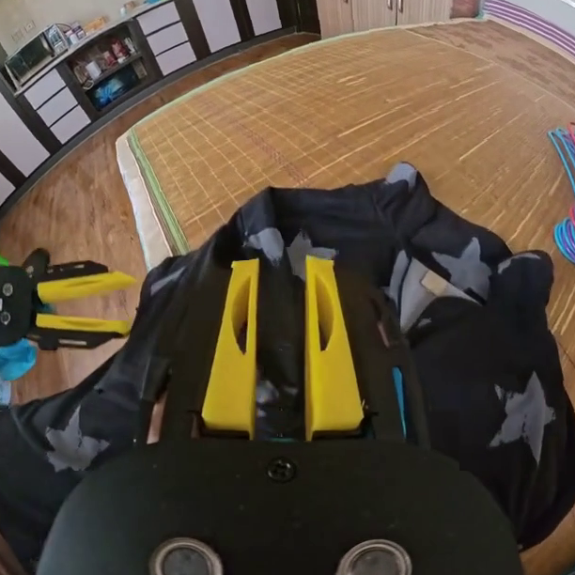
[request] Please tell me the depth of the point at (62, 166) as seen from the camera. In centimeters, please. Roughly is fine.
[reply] I'd estimate 183 centimeters.
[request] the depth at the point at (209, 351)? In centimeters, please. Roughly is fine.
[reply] 8 centimeters.
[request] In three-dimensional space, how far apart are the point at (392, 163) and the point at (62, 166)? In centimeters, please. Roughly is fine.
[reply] ~295 centimeters
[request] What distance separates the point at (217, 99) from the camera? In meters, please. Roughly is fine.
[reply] It's about 0.52 meters away.
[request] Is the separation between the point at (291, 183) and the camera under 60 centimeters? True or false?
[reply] true
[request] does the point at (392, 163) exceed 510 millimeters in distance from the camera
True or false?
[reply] false
